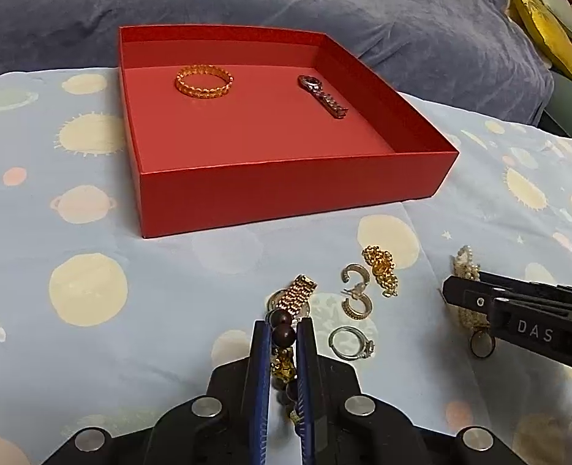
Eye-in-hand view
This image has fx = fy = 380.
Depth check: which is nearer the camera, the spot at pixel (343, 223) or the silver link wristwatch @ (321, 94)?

The spot at pixel (343, 223)

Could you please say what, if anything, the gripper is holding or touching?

It appears to be holding a bunch of jewellery with dark round beads and a rose-gold linked band.

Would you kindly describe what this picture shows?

A black gripper with two jaws is over a pale blue patterned cloth scattered with jewellery, in front of an open red box with a bangle and a small watch inside.

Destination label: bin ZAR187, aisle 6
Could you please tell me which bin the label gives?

Bin ZAR187

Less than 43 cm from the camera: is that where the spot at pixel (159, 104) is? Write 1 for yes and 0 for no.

1

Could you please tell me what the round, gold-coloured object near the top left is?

It looks like a gold-coloured bangle.

